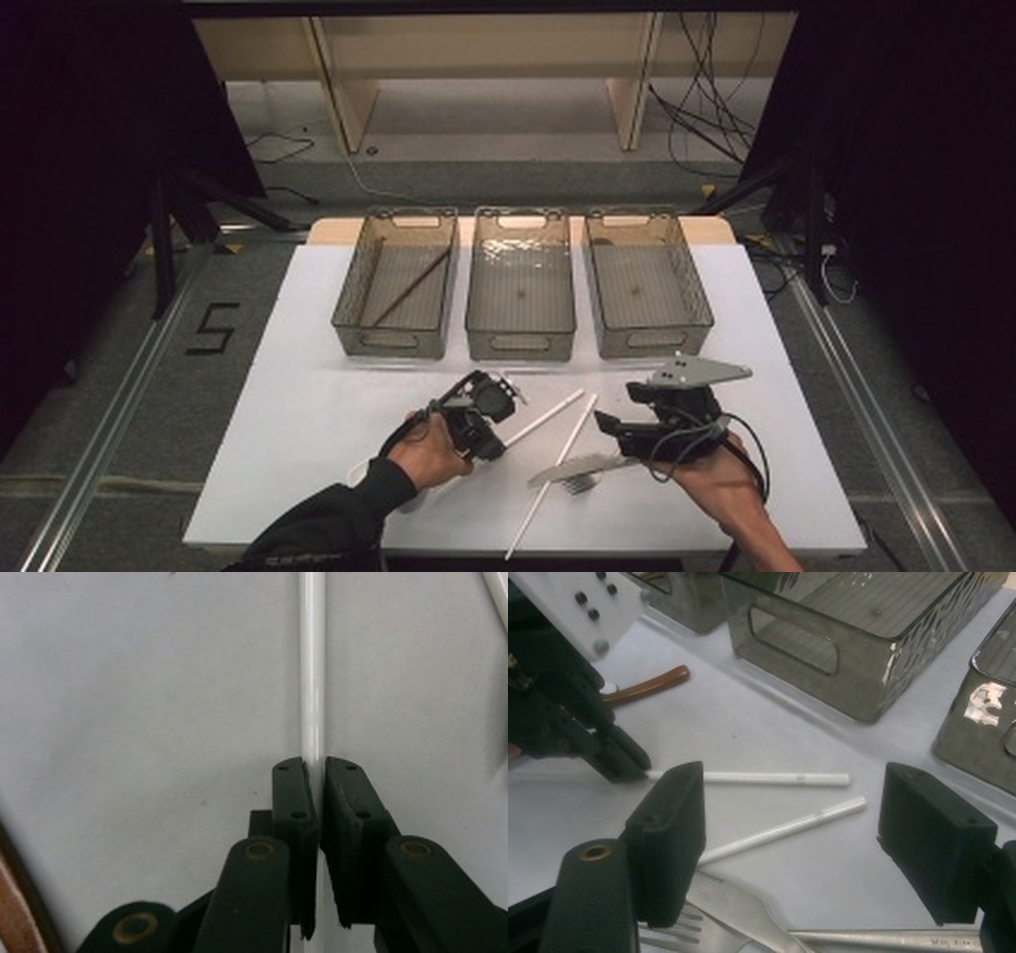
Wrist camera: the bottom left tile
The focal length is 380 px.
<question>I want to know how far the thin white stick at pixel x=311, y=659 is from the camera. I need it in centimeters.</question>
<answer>11.1 centimeters.</answer>
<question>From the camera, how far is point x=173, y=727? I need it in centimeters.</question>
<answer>11.3 centimeters.</answer>
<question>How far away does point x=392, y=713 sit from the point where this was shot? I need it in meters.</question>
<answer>0.111 meters.</answer>
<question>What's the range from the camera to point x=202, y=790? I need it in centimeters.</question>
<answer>11.3 centimeters.</answer>
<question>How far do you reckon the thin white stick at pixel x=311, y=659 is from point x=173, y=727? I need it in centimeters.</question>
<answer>4.5 centimeters.</answer>
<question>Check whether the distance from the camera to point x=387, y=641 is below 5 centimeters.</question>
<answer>Nope.</answer>
